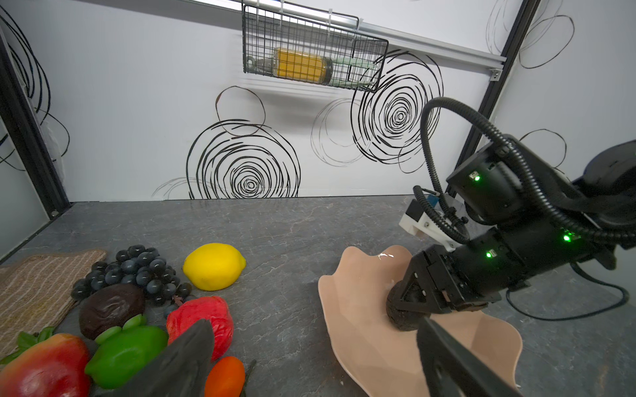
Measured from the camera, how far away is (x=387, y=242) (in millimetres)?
526

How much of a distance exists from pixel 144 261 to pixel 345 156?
1.844 feet

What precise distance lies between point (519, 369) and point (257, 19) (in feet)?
2.370

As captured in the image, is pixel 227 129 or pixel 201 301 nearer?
pixel 201 301

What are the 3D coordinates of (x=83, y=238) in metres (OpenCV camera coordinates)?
(-0.438, 0.063, 0.416)

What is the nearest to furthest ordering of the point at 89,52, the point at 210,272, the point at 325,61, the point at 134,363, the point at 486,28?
the point at 134,363 → the point at 210,272 → the point at 325,61 → the point at 89,52 → the point at 486,28

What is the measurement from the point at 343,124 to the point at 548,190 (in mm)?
532

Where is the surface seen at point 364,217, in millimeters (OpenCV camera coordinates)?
(134, 41, 614)

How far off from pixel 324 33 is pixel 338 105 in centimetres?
17.0

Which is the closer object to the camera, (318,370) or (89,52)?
(318,370)

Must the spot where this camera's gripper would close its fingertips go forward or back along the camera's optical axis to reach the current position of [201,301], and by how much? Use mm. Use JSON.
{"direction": "forward", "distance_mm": 170}

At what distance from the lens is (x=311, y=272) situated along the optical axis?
16.35 inches

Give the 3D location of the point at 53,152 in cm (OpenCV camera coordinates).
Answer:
(-59.7, -10.6, 50.2)

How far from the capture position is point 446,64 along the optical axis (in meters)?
0.667

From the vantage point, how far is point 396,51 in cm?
61.2

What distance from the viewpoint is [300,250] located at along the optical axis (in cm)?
46.5

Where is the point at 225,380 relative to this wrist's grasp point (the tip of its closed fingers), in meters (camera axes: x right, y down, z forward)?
(-0.092, 0.119, 0.131)

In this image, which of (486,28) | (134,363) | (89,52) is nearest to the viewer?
(134,363)

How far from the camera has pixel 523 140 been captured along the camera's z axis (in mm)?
671

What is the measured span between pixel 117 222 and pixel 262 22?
50.2 centimetres

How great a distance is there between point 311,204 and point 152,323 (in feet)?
1.398

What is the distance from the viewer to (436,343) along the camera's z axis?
0.079 meters

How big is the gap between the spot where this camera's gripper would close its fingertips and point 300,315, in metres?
0.267

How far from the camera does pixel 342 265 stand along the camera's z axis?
363mm

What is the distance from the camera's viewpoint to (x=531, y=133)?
25.59 inches

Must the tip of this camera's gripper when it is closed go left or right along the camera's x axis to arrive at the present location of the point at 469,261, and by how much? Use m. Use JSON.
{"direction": "right", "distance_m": 0.172}

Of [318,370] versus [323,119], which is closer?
[318,370]
